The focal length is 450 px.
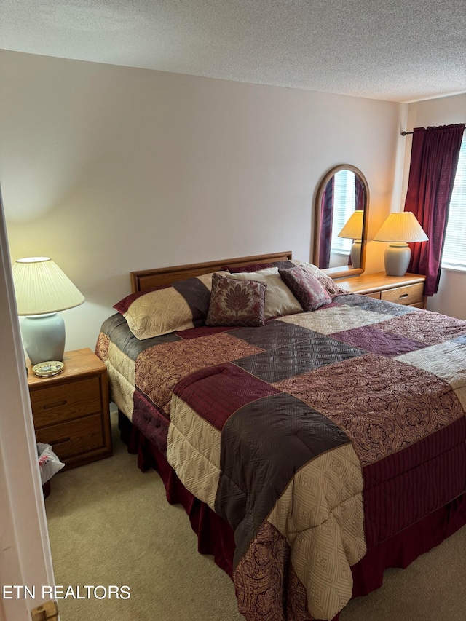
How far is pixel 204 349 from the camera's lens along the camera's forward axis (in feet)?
8.17

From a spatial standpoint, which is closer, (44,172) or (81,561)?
(81,561)

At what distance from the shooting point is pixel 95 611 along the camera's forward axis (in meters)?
1.72

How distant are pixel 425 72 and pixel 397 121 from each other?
125cm

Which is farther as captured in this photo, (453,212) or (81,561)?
(453,212)

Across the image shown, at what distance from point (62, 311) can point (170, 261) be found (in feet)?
2.76

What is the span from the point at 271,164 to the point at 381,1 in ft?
5.74

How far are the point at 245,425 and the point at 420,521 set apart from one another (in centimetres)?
90

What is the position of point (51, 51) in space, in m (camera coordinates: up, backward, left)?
(1.45, -2.50, 1.02)

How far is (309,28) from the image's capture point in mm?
2188

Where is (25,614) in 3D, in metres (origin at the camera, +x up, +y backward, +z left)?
(-0.44, -0.64, 0.30)

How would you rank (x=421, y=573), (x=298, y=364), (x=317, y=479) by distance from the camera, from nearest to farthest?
(x=317, y=479) < (x=421, y=573) < (x=298, y=364)

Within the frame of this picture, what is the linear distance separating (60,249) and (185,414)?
1.48m

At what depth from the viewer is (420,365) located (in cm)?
220

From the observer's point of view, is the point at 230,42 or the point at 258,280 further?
the point at 258,280

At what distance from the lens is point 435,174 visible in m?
4.20

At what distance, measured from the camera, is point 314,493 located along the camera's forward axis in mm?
1476

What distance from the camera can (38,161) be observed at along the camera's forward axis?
8.78 ft

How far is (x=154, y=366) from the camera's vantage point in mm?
2354

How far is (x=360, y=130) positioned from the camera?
409 cm

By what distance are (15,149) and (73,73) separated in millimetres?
583

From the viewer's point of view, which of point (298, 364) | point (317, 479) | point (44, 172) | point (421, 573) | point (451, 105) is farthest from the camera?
point (451, 105)

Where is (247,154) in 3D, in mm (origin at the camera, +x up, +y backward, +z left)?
(1214, -3484, -116)
